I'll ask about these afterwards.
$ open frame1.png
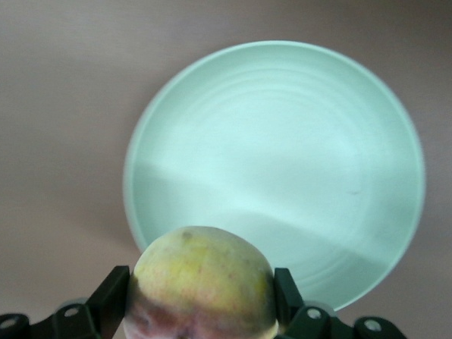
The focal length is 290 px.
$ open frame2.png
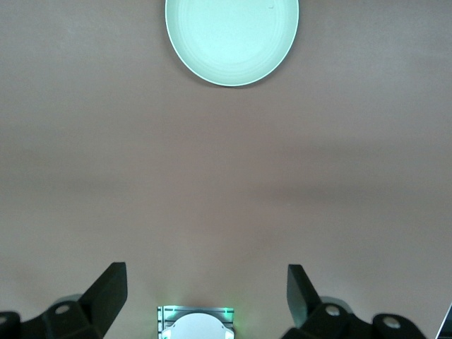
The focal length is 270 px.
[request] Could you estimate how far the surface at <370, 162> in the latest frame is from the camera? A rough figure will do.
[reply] Looks like 57 cm.
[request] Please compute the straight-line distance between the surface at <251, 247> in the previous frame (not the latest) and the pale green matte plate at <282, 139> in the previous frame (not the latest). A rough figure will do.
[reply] Roughly 11 cm.
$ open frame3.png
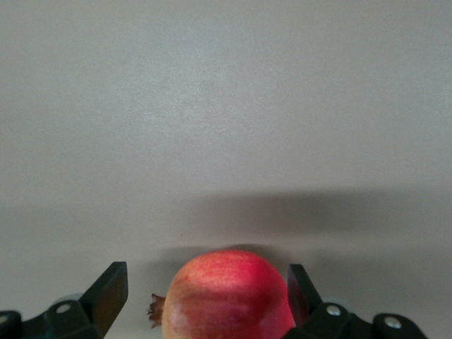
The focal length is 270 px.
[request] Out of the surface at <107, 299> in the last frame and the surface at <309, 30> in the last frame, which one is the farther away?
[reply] That's the surface at <309, 30> in the last frame.
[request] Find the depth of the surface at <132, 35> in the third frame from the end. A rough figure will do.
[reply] I'd estimate 23 cm.
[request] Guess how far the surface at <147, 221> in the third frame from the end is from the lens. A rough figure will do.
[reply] 24 cm or so.
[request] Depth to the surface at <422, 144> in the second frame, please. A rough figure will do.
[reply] It's 56 cm away.
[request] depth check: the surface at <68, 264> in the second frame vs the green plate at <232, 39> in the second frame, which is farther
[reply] That's the surface at <68, 264> in the second frame.
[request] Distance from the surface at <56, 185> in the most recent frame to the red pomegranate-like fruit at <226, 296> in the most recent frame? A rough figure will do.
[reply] Straight line: 16 cm.
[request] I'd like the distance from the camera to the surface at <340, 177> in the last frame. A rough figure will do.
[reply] Roughly 19 cm from the viewpoint.
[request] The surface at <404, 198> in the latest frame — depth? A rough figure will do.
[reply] The depth is 19 cm.
